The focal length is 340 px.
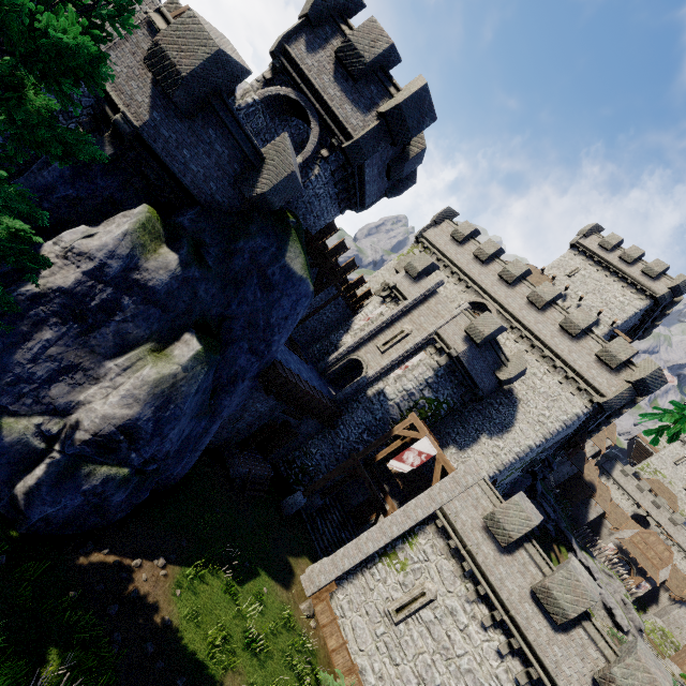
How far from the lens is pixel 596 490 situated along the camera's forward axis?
49062mm

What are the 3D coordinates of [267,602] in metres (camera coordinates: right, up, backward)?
(-3.23, -11.12, -14.68)

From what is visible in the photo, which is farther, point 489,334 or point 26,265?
point 489,334

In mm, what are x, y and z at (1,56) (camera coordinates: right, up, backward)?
(-5303, 4454, -5328)

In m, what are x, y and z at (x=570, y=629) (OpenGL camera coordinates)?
(8.97, -11.29, -13.51)

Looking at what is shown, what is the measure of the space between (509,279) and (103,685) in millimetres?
29565

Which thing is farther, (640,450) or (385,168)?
(640,450)

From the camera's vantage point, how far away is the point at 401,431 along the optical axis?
20.2 meters

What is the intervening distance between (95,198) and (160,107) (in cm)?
322

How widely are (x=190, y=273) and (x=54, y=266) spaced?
3223 millimetres

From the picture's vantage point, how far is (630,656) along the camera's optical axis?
1237 cm

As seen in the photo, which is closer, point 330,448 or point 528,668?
point 528,668

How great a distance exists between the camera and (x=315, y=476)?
77.0ft

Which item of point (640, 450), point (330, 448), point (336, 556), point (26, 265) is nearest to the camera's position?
point (26, 265)

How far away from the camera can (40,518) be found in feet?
29.7

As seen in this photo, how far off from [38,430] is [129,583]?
212 inches

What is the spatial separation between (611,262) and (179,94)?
4314cm

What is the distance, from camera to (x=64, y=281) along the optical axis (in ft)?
28.9

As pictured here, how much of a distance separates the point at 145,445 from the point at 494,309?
25.0m

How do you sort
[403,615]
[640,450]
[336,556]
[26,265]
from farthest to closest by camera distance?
[640,450], [336,556], [403,615], [26,265]

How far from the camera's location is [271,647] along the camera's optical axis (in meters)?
13.4

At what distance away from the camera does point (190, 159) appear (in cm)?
1036

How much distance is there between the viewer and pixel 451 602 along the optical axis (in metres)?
15.6
